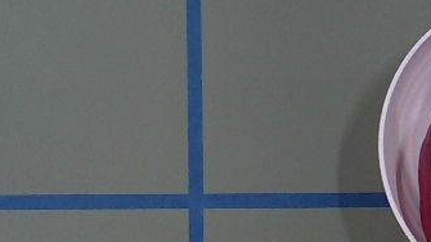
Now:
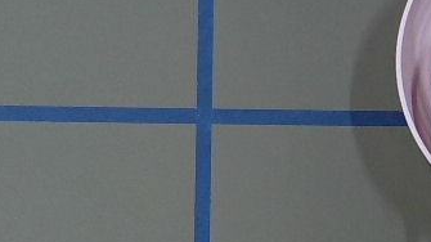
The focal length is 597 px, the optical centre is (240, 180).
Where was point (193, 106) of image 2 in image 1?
[185, 191]
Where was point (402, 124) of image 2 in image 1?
[388, 206]
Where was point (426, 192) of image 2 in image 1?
out of view
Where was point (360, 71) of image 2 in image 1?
[347, 154]
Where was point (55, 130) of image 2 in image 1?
[53, 218]
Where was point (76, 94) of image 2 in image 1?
[72, 183]
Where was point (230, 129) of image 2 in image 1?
[222, 213]
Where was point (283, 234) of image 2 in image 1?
out of view
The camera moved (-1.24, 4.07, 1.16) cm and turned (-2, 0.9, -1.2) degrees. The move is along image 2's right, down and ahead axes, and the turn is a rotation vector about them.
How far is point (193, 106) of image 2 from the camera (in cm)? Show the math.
Same point in image 1: (185, 191)
Lens distortion: small
Without the rotation = (185, 191) rotated by (2, -0.9, 1.2) degrees = (176, 169)
Disparity in y = 169 - 106 = 63 px
Pixels from centre = 169 - 180 = -11 px
Depth = (focal length · move down - pixels from centre · move ahead) / disparity = (597 · 4.07 - (-11) · 1.16) / 63 = (2429.79 - (-12.76)) / 63 = 2442.55 / 63 = 38.8 cm
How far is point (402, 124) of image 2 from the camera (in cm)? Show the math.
Same point in image 1: (388, 206)
Lens distortion: small
Without the rotation = (388, 206) rotated by (2, -0.9, 1.2) degrees = (378, 188)
Disparity in y = 188 - 124 = 64 px
Pixels from centre = 188 - 180 = 8 px
Depth = (focal length · move down - pixels from centre · move ahead) / disparity = (597 · 4.07 - 8 · 1.16) / 64 = (2429.79 - 9.28) / 64 = 2420.51 / 64 = 37.8 cm
